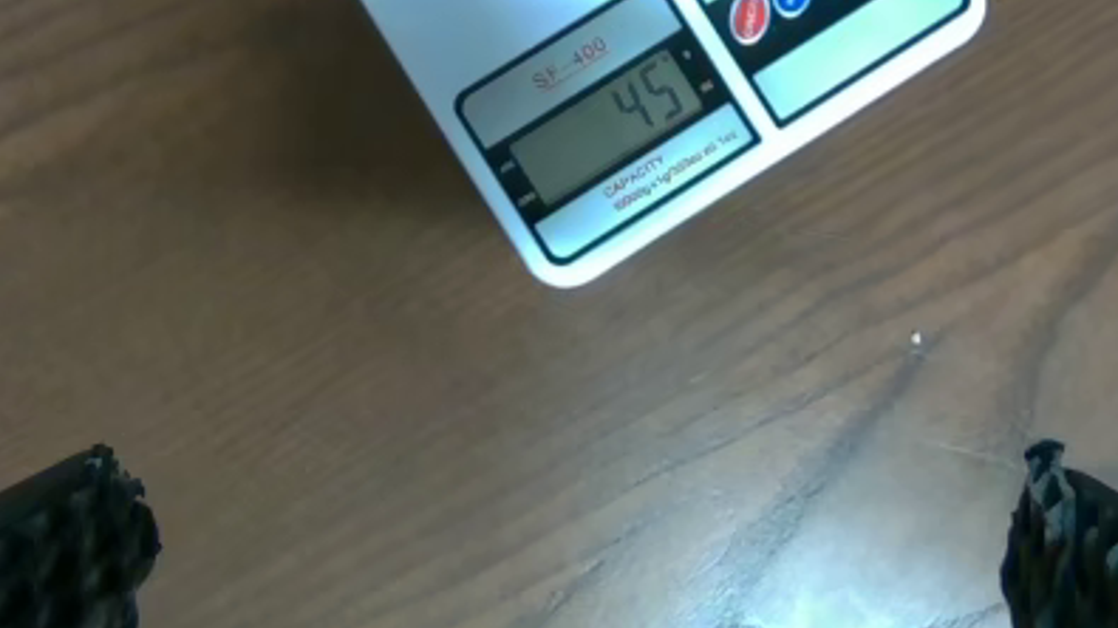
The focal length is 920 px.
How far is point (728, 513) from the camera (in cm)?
25.6
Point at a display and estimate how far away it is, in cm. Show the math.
Pixel: (649, 100)
Endpoints: (527, 175), (684, 79)
Size in pixels = √((684 - 527)² + (175 - 79)²) = 184 px
Actual size ≈ 5.1 cm
Depth = focal length · actual size / size in pixels = 920 · 5.1 / 184 = 25.5 cm
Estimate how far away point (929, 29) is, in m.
0.258
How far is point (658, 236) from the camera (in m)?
0.267
